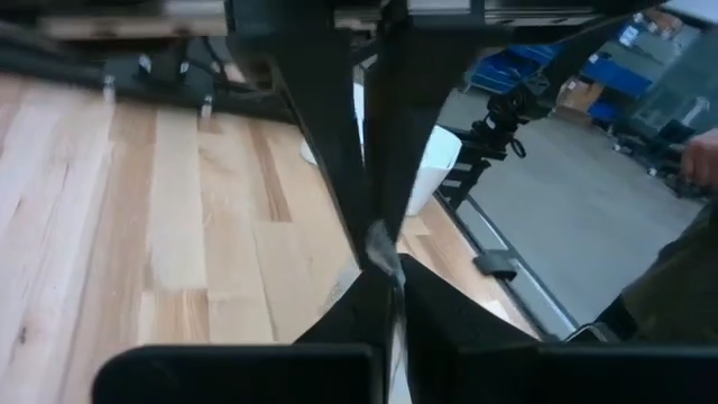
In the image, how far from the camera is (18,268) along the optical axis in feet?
0.789

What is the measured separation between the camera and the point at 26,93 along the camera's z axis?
14.99 inches

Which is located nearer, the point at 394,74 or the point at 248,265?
the point at 394,74

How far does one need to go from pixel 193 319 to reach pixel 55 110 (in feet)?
0.967

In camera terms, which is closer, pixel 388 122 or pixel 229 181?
pixel 388 122

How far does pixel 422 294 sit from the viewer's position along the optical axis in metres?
0.077

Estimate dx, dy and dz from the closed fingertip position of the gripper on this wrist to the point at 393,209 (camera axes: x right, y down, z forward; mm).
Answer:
(0, -18, 11)

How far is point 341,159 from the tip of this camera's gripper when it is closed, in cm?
3.7

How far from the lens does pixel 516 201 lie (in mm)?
2369

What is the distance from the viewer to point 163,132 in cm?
41.7

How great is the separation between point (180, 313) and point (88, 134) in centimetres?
23.9

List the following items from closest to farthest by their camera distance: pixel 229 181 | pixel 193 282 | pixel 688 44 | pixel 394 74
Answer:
pixel 394 74 → pixel 193 282 → pixel 229 181 → pixel 688 44

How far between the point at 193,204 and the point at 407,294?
316mm

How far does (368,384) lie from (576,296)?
206.1 cm

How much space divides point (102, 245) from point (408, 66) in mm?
283

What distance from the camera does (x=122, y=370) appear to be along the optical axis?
3.5cm

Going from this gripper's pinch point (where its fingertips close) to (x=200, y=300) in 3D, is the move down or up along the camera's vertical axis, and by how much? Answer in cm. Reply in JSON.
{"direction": "down", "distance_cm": 5.2}

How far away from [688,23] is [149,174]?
487.6 centimetres

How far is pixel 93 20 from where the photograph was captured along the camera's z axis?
0.298 ft

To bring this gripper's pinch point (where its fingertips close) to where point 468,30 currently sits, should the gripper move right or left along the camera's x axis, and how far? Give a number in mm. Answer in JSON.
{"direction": "right", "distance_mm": 21}

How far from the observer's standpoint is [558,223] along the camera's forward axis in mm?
2338

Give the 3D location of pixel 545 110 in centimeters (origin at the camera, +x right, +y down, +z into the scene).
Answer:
(33.1, -17.1, 64.9)

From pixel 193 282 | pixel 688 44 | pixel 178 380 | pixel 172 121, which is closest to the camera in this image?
pixel 178 380

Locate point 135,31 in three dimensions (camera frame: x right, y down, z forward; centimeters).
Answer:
(-6.5, -5.0, 10.3)

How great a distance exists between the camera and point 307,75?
0.324 feet

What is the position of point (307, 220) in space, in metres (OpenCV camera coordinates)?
(-0.058, 0.016, 0.393)
